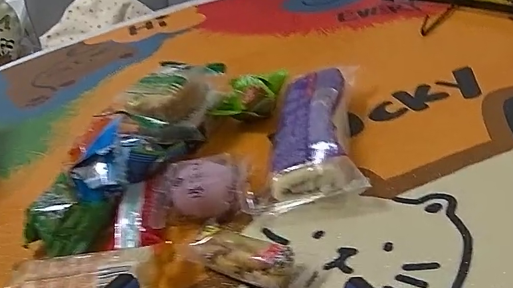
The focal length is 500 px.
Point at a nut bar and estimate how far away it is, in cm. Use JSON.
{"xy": [248, 255], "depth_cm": 23.9}
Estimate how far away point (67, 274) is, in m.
0.243
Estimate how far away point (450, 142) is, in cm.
30.3
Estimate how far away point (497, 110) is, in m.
0.319
